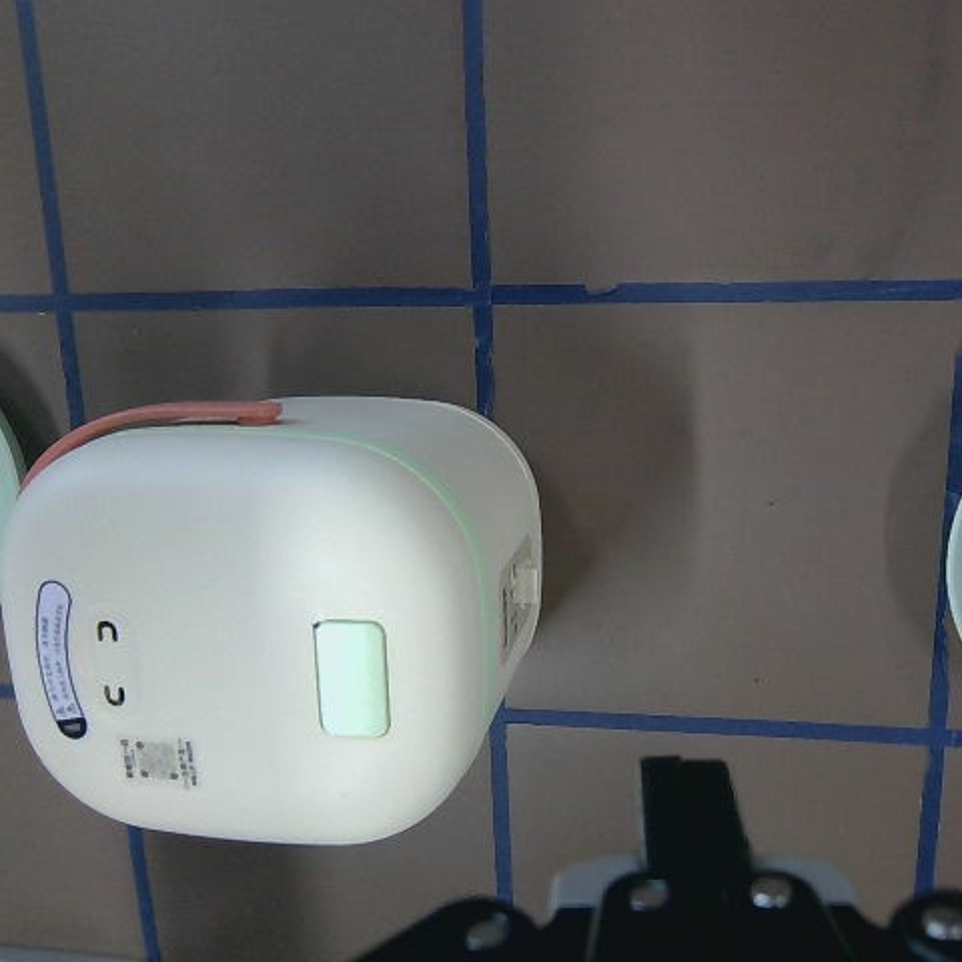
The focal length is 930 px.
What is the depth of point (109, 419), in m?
0.367
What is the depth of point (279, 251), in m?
0.495
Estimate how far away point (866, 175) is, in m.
0.450
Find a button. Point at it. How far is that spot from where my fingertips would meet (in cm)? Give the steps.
Where the fingertips would meet: pixel (684, 823), depth ≈ 16.0 cm
Button: pixel (349, 650), depth ≈ 33.3 cm
Forward = object depth − fingertip depth = 33.3 − 16.0 = 17.3 cm
Right of the fingertips ≈ -10.8 cm
Down from the fingertips ≈ 0.3 cm
Straight-line distance = √(forward² + right² + down²) = √(17.3² + (-10.8)² + 0.3²) = 20.4 cm
